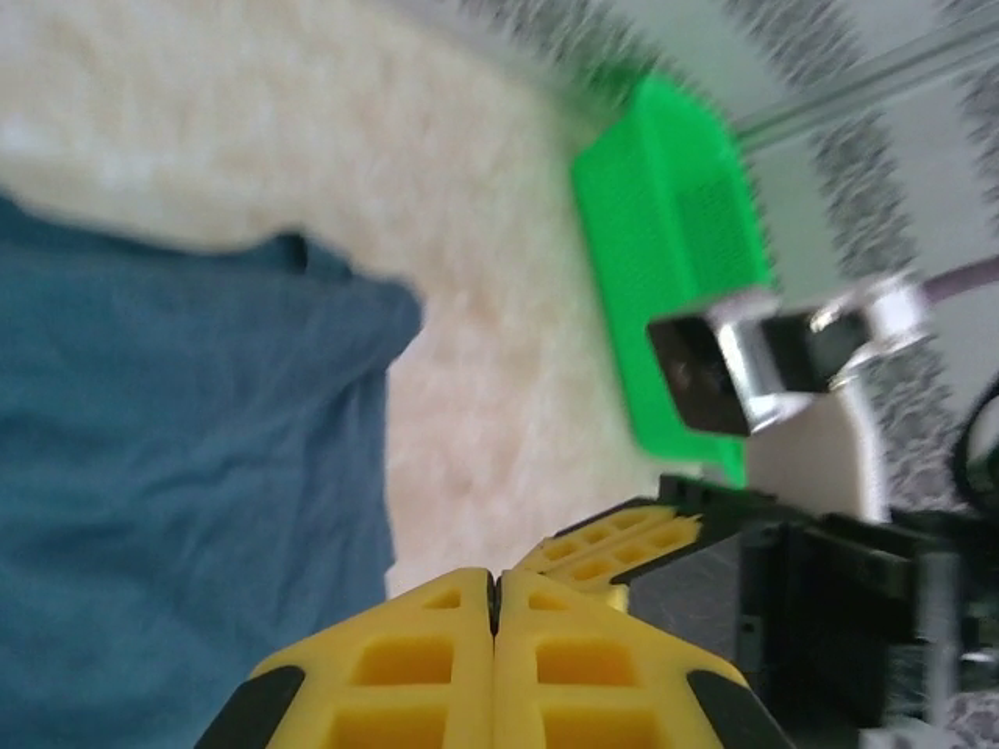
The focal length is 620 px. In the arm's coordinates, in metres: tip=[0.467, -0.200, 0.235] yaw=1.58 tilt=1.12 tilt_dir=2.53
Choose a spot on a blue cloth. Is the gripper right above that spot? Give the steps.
Blue cloth: pixel (195, 521)
Going straight down, the gripper lands at: (69, 602)
Error right in the picture ≈ 0.040 m
Error up in the picture ≈ 0.032 m
Picture right, in the arm's axes = (cos(yaw), sin(yaw)) = (cos(1.58), sin(1.58)) = (-0.009, 1.000)
Picture up, in the arm's axes = (-sin(yaw), cos(yaw)) = (-1.000, -0.009)
Move = error right · picture right + error up · picture up = 0.040 · (-0.009, 1.000) + 0.032 · (-1.000, -0.009) = (-0.032, 0.040) m
New position = tip + move = (0.467, -0.200) + (-0.032, 0.040) = (0.435, -0.160) m
Distance to move = √((-0.032)² + 0.040²) = 0.051 m
Lined up (within 0.02 m)? 0.051 ≥ 0.02, so no
